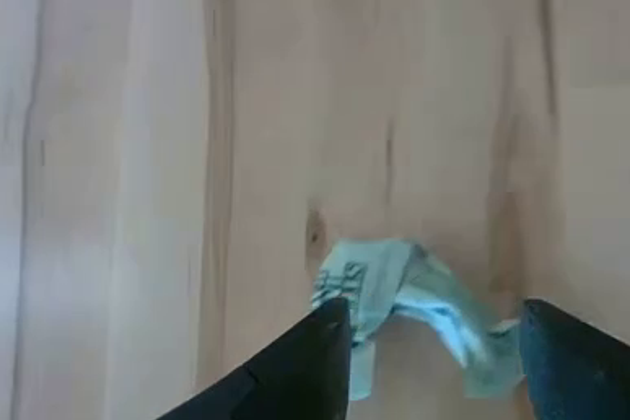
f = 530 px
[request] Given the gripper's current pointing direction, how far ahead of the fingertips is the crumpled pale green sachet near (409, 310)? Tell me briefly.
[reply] Around 2.0 inches forward.
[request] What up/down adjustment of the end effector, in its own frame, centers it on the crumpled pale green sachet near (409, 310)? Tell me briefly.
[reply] Move 1.0 inches down.
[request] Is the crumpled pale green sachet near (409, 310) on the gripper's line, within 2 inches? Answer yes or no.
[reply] yes
